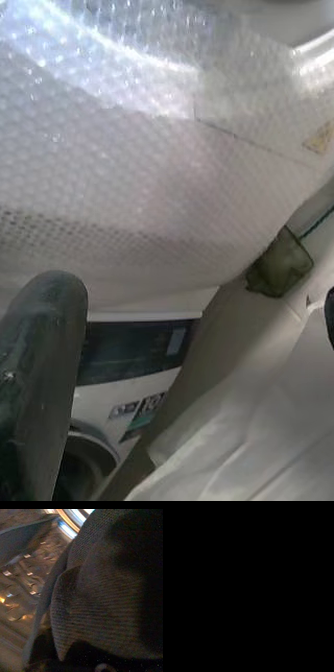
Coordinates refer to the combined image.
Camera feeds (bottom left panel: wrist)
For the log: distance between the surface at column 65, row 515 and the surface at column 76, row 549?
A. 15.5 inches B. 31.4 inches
A. 15.5 inches
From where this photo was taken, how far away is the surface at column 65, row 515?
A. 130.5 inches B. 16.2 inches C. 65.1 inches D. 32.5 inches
B. 16.2 inches
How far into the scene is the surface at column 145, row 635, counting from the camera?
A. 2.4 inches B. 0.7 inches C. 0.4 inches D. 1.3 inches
A. 2.4 inches
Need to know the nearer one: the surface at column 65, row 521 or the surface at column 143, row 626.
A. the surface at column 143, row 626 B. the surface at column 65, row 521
A. the surface at column 143, row 626
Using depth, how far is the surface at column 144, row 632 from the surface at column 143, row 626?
0.1 inches.
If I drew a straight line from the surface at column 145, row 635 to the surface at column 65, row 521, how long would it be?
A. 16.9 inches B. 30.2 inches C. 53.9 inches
A. 16.9 inches
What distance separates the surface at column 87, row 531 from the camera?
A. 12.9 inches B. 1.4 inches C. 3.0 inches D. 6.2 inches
C. 3.0 inches
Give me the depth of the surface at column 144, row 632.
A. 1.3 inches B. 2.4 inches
B. 2.4 inches
